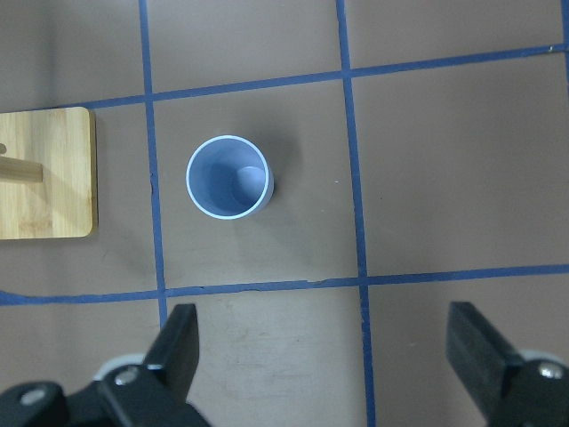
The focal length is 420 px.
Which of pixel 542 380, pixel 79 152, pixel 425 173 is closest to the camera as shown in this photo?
pixel 542 380

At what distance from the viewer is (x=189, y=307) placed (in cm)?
14.1

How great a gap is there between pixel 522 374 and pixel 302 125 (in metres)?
0.406

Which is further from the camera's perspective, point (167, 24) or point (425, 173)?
point (167, 24)

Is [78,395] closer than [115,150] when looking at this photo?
Yes

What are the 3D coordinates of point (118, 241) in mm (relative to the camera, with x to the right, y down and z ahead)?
(-209, 35, 502)

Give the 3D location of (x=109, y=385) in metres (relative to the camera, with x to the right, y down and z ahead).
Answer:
(-0.042, 0.040, 0.096)

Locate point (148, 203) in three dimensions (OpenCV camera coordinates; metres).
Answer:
(-0.172, -0.011, 0.499)

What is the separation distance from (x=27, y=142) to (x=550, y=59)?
0.614m

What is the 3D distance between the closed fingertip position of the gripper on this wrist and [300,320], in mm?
330

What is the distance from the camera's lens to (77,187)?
0.499 metres

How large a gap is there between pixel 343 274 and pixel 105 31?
411 mm

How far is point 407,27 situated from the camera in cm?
47.0

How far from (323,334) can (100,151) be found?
1.130ft

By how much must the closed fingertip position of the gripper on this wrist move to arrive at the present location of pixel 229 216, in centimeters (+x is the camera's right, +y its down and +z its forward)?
(-7.0, -3.4, 23.2)

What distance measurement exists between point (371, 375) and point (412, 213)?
0.189m

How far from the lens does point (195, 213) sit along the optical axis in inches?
19.42

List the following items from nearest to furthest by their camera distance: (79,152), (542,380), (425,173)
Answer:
(542,380)
(425,173)
(79,152)

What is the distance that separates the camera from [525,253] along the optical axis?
0.453m

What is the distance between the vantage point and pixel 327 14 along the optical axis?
47.9cm

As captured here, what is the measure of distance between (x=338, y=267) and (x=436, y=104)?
21.3 cm

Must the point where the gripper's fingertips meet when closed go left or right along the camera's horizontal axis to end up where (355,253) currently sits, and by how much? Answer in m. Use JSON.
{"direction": "right", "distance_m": 0.060}

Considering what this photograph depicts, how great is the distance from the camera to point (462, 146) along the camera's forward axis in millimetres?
461

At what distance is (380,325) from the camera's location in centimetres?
46.8

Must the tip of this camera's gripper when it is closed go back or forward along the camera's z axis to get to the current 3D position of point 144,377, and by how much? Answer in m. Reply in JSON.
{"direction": "back", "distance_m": 0.057}

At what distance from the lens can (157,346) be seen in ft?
0.382

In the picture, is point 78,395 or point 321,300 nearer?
point 78,395
